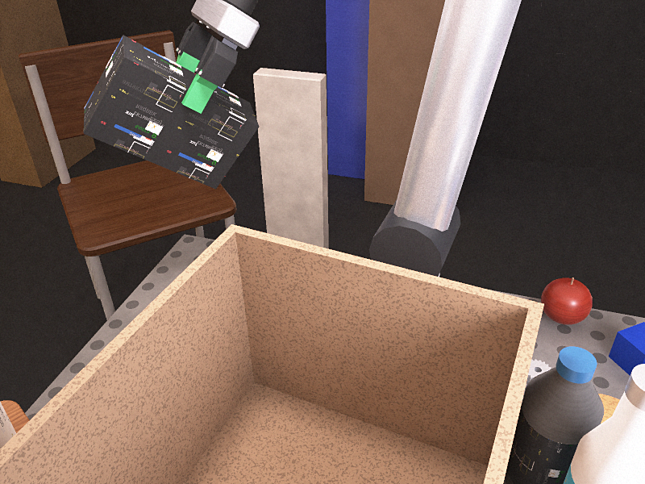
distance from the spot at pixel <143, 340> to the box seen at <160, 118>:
0.30 m
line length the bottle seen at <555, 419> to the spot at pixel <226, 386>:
0.33 m
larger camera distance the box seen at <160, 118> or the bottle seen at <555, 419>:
the box
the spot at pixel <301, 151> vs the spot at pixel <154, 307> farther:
the spot at pixel <301, 151>
